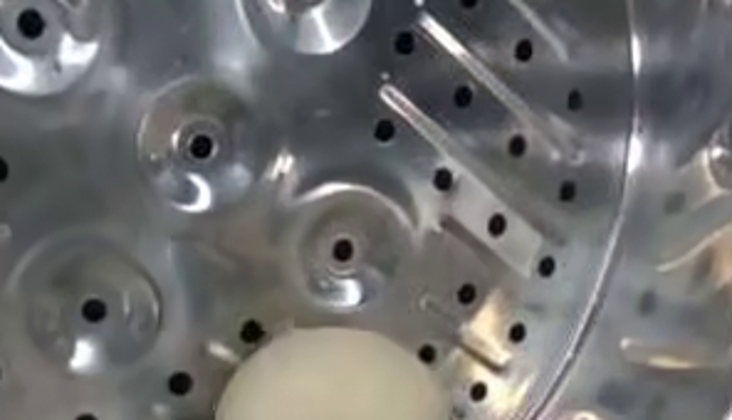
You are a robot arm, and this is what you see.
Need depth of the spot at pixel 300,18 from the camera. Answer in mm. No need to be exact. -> approximately 223 mm
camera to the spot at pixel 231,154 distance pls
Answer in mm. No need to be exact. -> approximately 219 mm
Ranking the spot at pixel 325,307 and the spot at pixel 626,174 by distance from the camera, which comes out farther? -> the spot at pixel 626,174
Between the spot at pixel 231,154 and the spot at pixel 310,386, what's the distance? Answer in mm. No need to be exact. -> approximately 68 mm
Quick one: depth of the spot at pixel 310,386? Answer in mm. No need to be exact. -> approximately 226 mm
